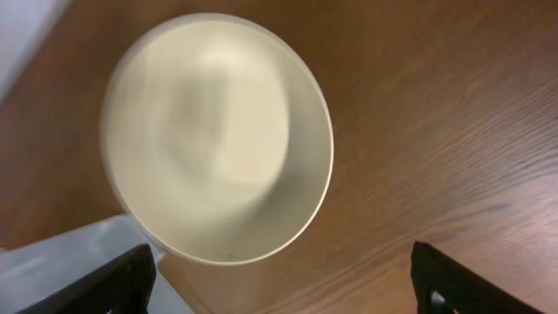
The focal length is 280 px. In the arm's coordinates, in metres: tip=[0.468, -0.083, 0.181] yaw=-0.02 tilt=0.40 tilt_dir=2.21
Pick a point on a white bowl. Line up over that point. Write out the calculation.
White bowl: pixel (218, 136)
Going straight down, the gripper lands at: (323, 175)
Error right in the picture ≈ -0.109 m
Error up in the picture ≈ 0.032 m
Picture right, in the arm's axes = (cos(yaw), sin(yaw)) = (cos(-0.02), sin(-0.02)) = (1.000, -0.020)
Picture up, in the arm's axes = (-sin(yaw), cos(yaw)) = (0.020, 1.000)
Move = error right × picture right + error up × picture up = -0.109 × (1.000, -0.020) + 0.032 × (0.020, 1.000) = (-0.108, 0.034) m
Goal = tip + move = (0.468, -0.083) + (-0.108, 0.034) = (0.360, -0.049) m
Length of the move = √((-0.108)² + 0.034²) = 0.113 m
Lined up already (within 0.02 m)? 0.113 ≥ 0.02, so no
